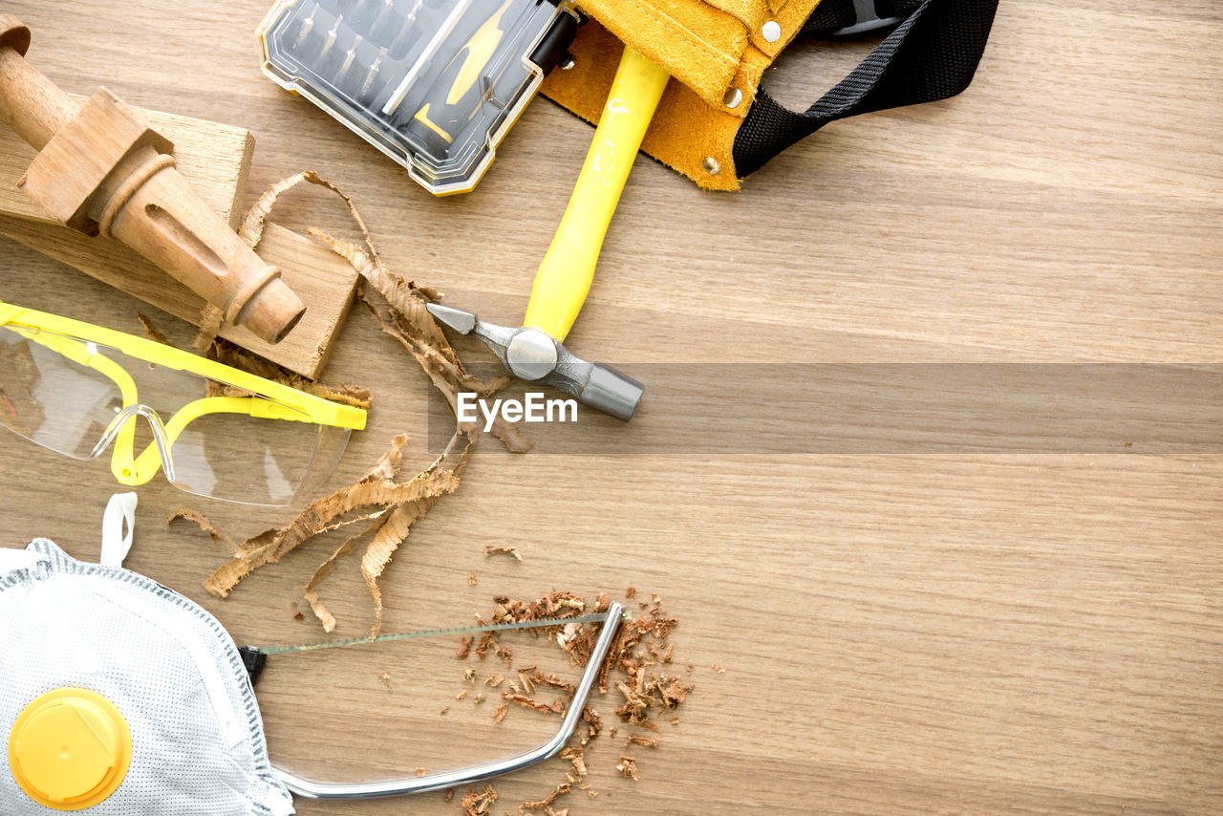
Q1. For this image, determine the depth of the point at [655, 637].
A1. 0.380 m

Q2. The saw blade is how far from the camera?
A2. 0.378 m

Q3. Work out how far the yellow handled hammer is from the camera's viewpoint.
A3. 0.369 m

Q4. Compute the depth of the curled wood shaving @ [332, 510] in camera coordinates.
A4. 0.372 m

